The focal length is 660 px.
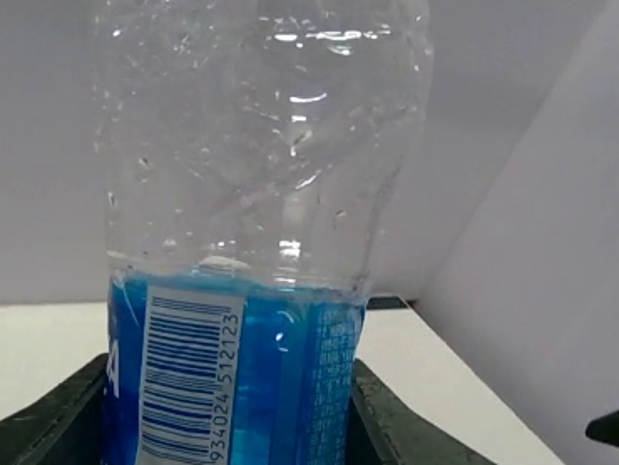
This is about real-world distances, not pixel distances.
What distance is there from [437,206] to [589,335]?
28.7cm

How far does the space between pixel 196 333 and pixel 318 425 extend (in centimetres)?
2.6

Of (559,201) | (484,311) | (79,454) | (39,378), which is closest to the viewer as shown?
(79,454)

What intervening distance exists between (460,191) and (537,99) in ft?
0.56

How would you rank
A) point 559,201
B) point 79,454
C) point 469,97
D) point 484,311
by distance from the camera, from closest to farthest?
point 79,454 → point 469,97 → point 559,201 → point 484,311

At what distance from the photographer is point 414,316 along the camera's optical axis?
108.6 centimetres

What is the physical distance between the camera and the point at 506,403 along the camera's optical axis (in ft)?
3.37

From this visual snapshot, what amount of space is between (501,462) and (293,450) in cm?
81.9

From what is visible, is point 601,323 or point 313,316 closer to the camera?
point 313,316

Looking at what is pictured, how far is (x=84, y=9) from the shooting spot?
580 millimetres

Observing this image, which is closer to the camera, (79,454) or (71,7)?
(79,454)

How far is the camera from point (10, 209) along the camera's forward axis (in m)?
0.64

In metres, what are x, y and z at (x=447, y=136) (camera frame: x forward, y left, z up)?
(0.959, -0.192, 0.133)

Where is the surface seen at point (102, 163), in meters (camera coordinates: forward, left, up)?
(0.673, 0.214, 0.071)

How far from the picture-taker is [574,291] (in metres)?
0.97

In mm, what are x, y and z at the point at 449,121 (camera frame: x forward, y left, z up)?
(941, -190, 151)

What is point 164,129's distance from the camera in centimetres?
15.4

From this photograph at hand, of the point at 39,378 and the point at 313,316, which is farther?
the point at 39,378

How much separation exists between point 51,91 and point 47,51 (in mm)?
38

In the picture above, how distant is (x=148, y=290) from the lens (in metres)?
0.10

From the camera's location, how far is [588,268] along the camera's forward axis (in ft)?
3.14

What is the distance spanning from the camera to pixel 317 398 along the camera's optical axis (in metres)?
0.11

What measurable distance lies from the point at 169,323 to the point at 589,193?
0.96m
